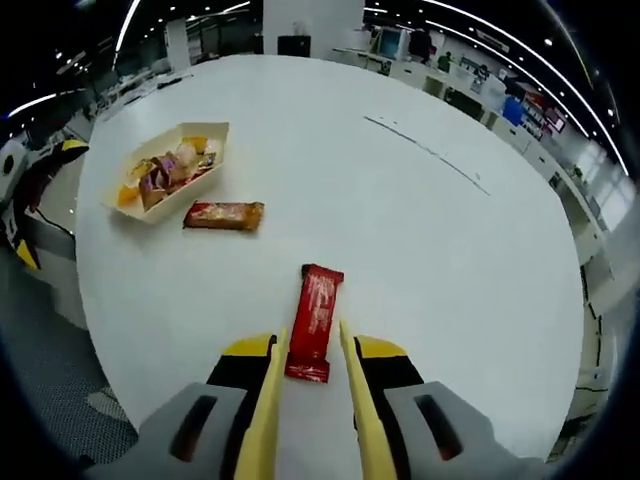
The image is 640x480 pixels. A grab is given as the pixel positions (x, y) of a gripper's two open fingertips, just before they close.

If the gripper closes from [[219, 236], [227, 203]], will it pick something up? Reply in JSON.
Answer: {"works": true}

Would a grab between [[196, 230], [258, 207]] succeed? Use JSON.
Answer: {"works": false, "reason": "slips"}

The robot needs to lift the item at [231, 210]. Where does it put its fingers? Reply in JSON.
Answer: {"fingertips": [[217, 248], [235, 194]]}

